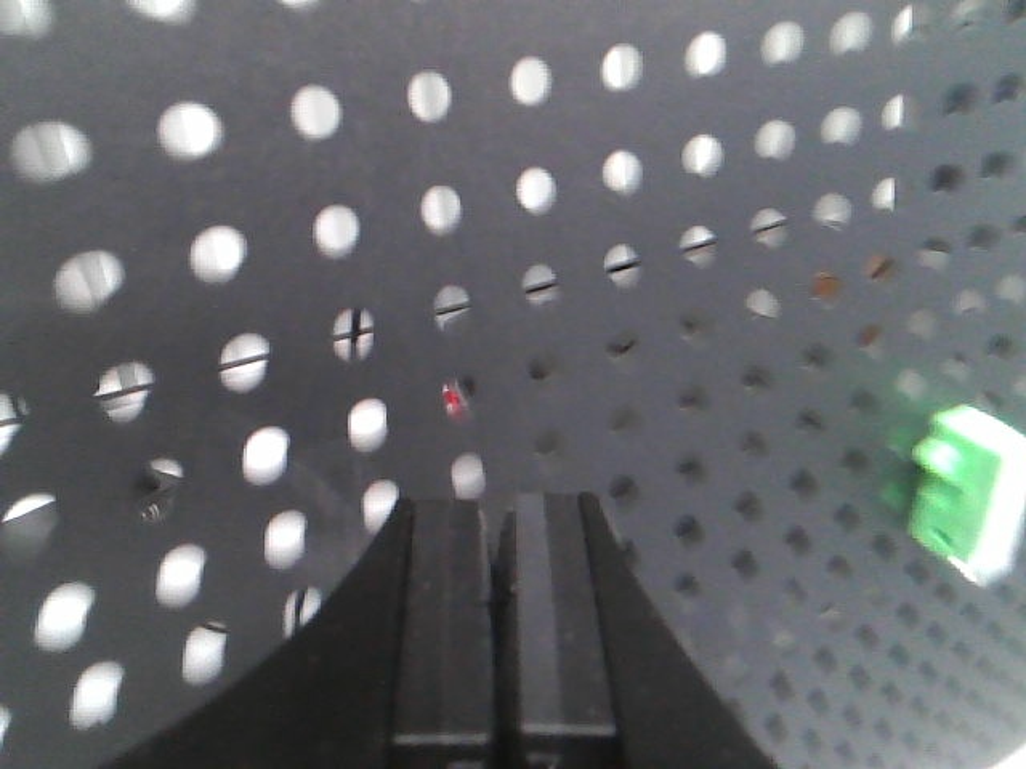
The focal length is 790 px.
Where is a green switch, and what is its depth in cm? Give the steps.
Pixel: (970, 497)
Edge pixels: (963, 574), (974, 408)
Size in pixels = sqrt((974 - 963)^2 + (574 - 408)^2) = 166 px
Physical size ≈ 4.2 cm
Depth = focal length * physical size / size in pixels = 790 * 4.2 / 166 = 20.0 cm
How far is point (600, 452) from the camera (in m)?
0.155
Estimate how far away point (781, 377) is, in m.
0.168
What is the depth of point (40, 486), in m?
0.113
